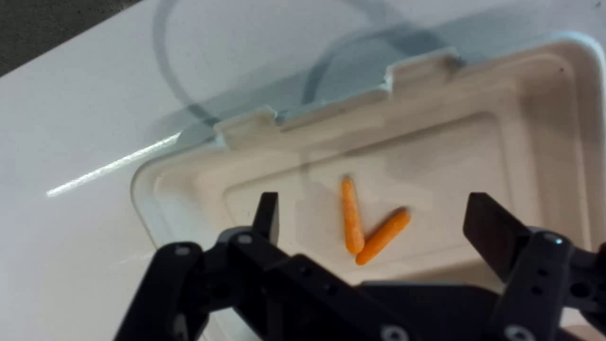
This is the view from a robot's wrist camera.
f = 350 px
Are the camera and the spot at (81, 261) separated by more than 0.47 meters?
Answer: no
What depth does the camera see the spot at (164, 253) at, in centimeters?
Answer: 10.6 centimeters
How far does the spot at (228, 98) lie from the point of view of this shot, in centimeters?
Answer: 19.2 centimeters
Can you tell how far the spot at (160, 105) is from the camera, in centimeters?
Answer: 19.5 centimeters
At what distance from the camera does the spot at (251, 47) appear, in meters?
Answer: 0.180 meters
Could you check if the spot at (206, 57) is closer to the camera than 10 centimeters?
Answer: no
